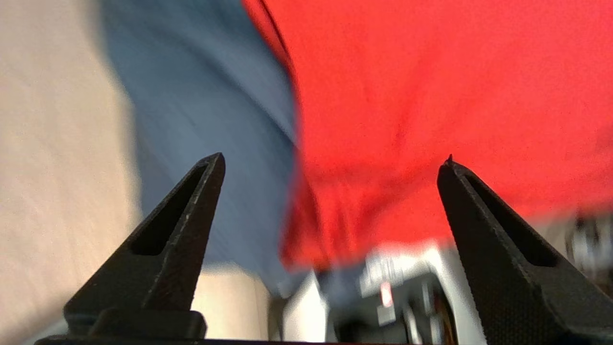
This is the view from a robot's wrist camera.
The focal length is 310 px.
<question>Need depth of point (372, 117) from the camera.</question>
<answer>Roughly 25.8 cm.</answer>
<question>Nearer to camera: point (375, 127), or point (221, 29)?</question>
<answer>That's point (221, 29).</answer>
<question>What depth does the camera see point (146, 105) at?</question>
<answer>The depth is 22.5 cm.</answer>
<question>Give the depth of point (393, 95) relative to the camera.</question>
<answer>Depth: 25.9 cm.</answer>
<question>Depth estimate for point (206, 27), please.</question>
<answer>The depth is 22.0 cm.</answer>
